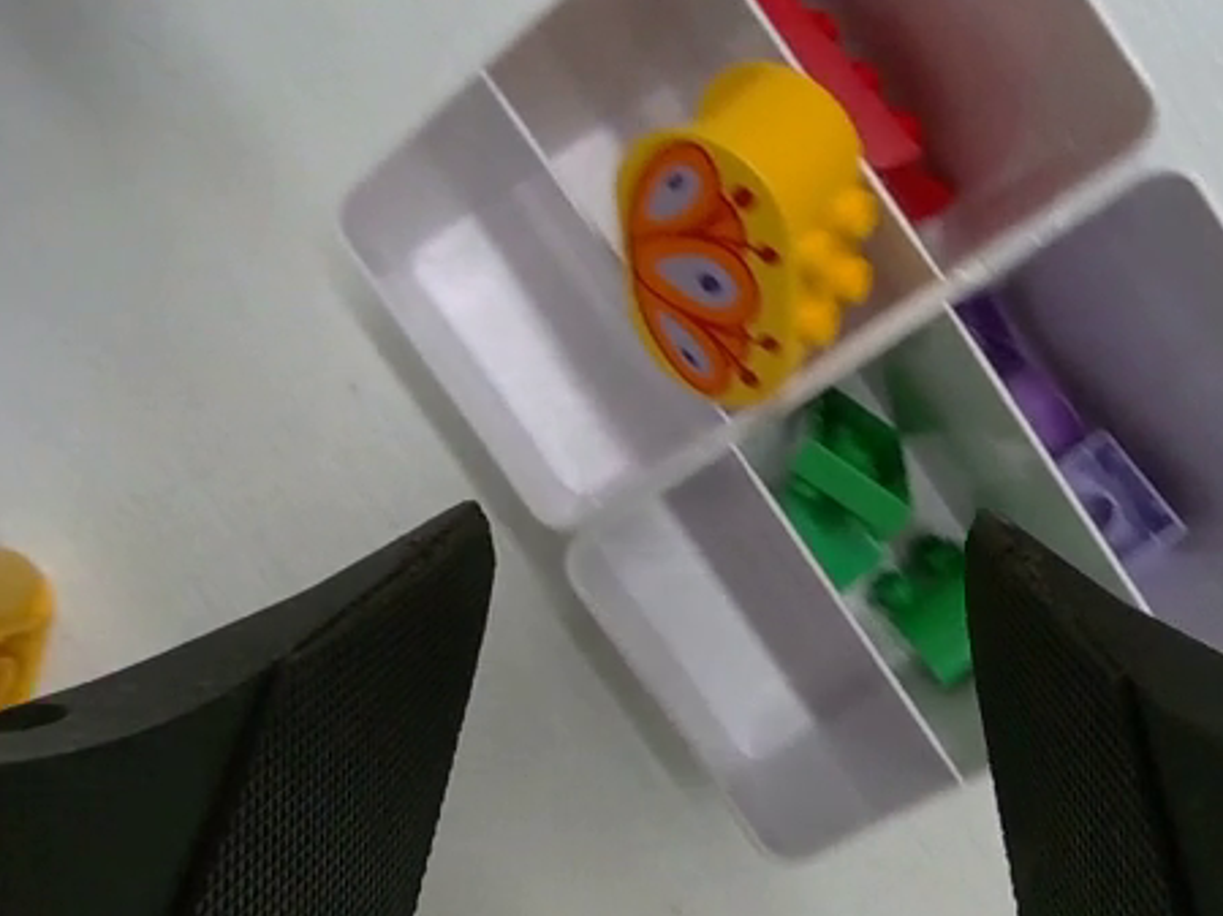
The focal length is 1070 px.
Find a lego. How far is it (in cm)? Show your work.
Position in the image: (852, 460)
Edge pixels: (805, 426), (912, 501)
Size in pixels = √((912 − 805)² + (501 − 426)²) = 131 px
Physical size ≈ 3.4 cm
Depth = focal length × physical size ÷ size in pixels = 1070 × 3.4 ÷ 131 = 27.8 cm
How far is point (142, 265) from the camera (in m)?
0.30
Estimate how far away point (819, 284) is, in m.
0.20
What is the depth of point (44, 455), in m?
0.30
